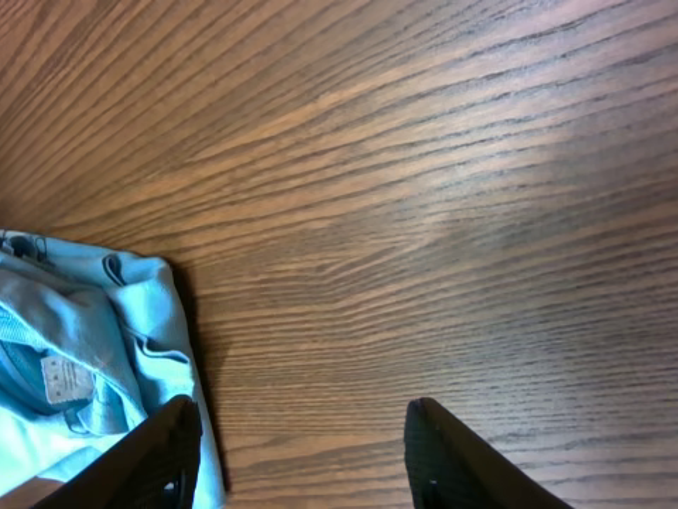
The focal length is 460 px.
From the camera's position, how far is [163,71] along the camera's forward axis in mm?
233

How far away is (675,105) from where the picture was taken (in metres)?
0.155

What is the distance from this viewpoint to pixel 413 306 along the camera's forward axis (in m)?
0.208

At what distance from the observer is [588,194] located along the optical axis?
0.561ft

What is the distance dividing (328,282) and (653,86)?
143mm

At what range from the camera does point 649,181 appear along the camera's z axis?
6.41 inches

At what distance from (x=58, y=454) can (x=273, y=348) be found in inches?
6.62

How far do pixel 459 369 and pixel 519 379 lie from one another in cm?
2.4

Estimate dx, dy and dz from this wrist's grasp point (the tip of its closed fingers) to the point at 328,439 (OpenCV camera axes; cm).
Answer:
(0.2, 6.4, 15.1)

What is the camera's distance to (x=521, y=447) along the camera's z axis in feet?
0.668

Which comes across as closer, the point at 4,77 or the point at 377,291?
the point at 377,291

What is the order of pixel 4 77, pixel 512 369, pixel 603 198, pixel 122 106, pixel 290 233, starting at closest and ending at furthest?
1. pixel 603 198
2. pixel 512 369
3. pixel 290 233
4. pixel 122 106
5. pixel 4 77

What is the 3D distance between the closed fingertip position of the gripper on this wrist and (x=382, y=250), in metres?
0.122

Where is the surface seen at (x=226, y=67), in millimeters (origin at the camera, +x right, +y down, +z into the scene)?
(-54, -90, 217)

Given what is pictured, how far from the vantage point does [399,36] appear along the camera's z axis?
18.3 cm

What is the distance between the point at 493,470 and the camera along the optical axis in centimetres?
6.5

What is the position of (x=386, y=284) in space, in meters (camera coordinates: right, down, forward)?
(0.021, 0.014, 0.211)

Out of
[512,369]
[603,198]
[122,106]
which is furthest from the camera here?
[122,106]

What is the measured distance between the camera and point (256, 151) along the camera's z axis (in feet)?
0.726

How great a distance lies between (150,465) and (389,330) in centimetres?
15.9

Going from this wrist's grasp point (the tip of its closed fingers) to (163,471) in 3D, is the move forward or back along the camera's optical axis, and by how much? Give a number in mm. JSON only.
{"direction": "back", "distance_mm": 23}

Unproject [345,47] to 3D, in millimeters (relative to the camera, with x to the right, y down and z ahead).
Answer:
(2, -87, 192)

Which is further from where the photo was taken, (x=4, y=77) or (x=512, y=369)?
(x=4, y=77)

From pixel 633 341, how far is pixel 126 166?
0.854 ft

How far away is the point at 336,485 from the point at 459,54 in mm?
221

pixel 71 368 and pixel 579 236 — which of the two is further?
pixel 71 368

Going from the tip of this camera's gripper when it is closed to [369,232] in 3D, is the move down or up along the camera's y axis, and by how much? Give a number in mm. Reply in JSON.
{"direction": "up", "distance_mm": 44}
